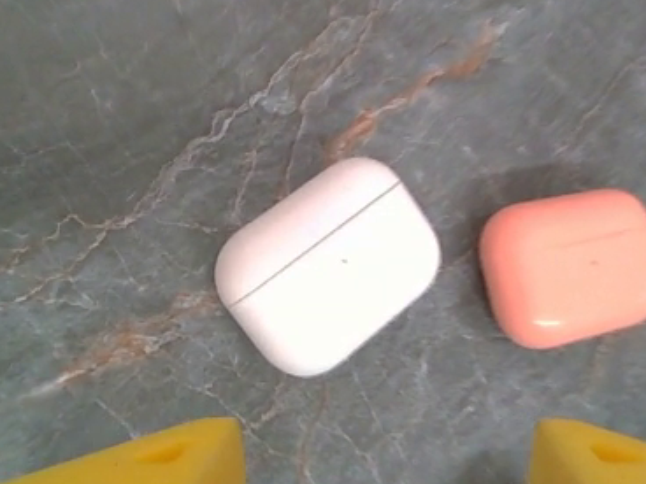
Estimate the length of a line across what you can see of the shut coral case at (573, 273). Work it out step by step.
Physical span ≈ 4.4 cm
Endpoints: (558, 197), (586, 338)
Span in pixels = √((586 − 558)² + (338 − 197)²) = 144 px
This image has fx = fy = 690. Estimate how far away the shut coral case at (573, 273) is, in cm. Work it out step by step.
Distance from the camera = focal length × physical span / span in pixels = 690 × 4.4 / 144 = 21.1 cm
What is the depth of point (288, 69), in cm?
21.0
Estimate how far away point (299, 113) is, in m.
0.208
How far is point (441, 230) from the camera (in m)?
0.217
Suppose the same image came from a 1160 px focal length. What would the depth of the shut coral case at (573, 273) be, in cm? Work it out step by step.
Distance from the camera = focal length × physical span / span in pixels = 1160 × 4.4 / 144 = 35.4 cm
